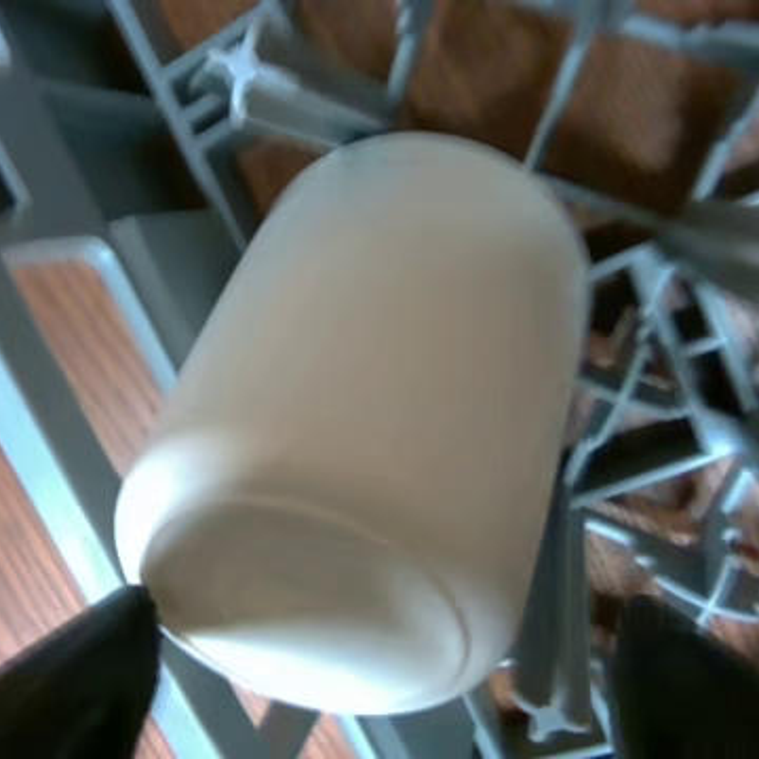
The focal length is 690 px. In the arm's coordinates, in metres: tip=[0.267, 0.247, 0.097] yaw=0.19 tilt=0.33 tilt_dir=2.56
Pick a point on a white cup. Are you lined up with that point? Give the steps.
White cup: at (334, 502)
Spot straight below the gripper: (383, 624)
Gap right in the image ~ -0.005 m
Gap up in the image ~ 0.019 m
Image right, in the arm's axes = (cos(yaw), sin(yaw)) = (cos(0.19), sin(0.19)) = (0.982, 0.189)
Image up, in the arm's axes = (-sin(yaw), cos(yaw)) = (-0.189, 0.982)
Move = gap right * image right + gap up * image up = -0.005 * (0.982, 0.189) + 0.019 * (-0.189, 0.982) = (-0.009, 0.018) m
New position = tip + move = (0.267, 0.247) + (-0.009, 0.018) = (0.258, 0.265) m
Distance to move = sqrt((-0.009)**2 + 0.018**2) = 0.02012 m
Lined up (within 0.02 m)? 0.02012 >= 0.02, so no
